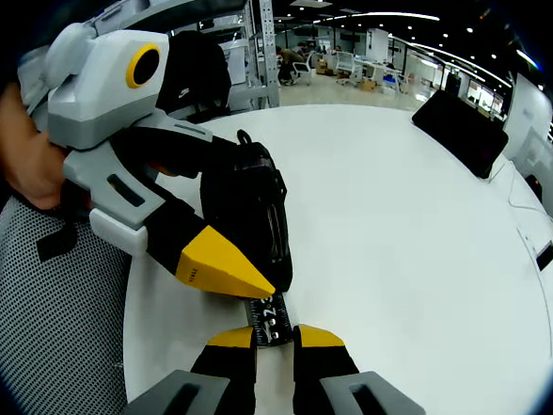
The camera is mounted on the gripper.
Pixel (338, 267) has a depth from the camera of 15.1 centimeters.
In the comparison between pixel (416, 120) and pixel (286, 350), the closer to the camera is pixel (286, 350).
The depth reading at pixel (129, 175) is 8.8 centimeters.
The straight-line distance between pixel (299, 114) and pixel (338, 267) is 32.9 centimeters.
